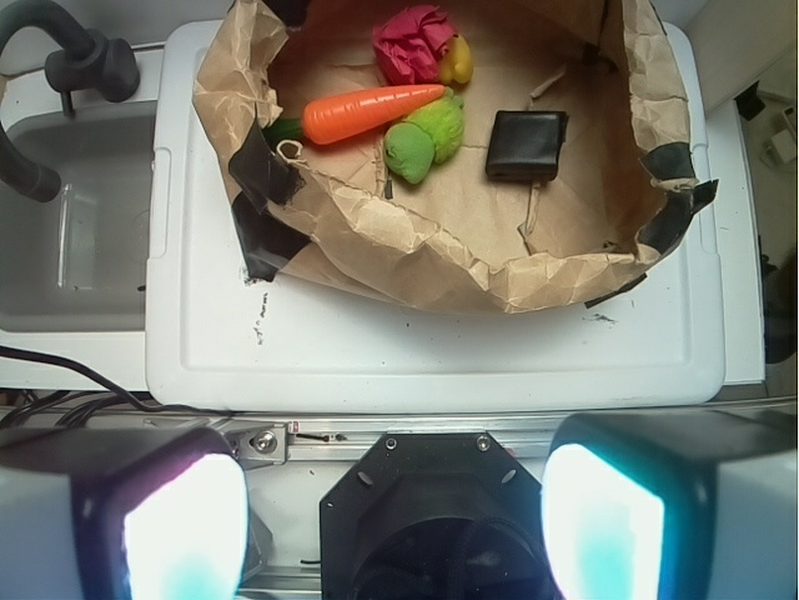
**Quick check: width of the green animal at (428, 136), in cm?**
3.8

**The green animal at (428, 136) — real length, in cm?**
6.4

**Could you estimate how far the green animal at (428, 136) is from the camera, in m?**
0.267

